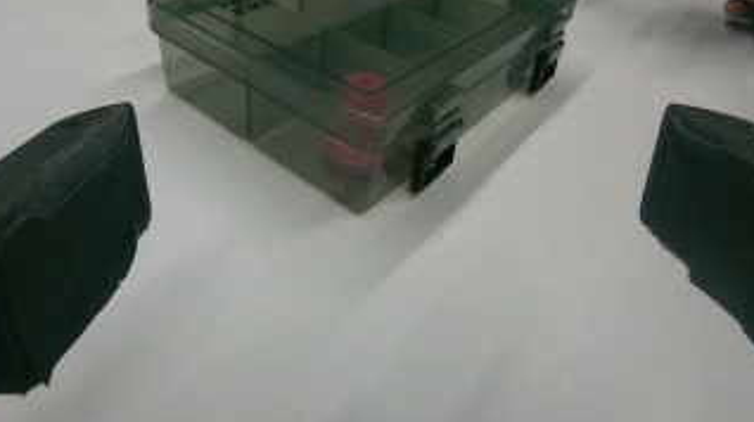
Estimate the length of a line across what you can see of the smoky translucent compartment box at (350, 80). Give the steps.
Real span ≈ 18.8 cm
Edges: (209, 115), (564, 28)
Span in pixels = √((564 − 209)² + (115 − 28)²) = 366 px
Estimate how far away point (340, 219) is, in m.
0.20
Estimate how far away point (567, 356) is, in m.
0.16
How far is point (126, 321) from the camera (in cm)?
15.1
